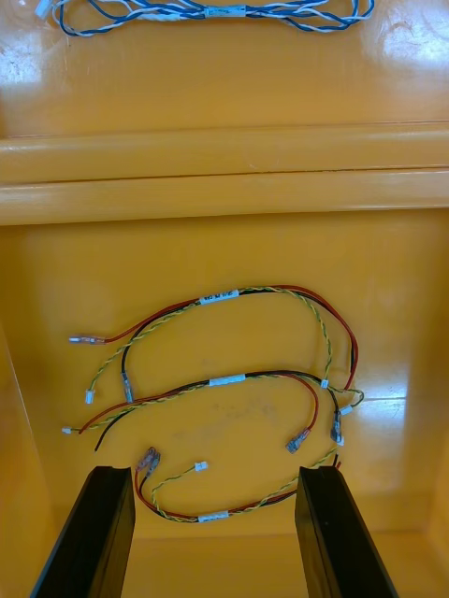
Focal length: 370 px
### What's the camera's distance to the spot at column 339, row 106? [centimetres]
18.6 centimetres

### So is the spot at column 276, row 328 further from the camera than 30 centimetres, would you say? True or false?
False

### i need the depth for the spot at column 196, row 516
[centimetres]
28.9 centimetres

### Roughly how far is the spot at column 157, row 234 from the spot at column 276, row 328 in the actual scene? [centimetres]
9.3 centimetres

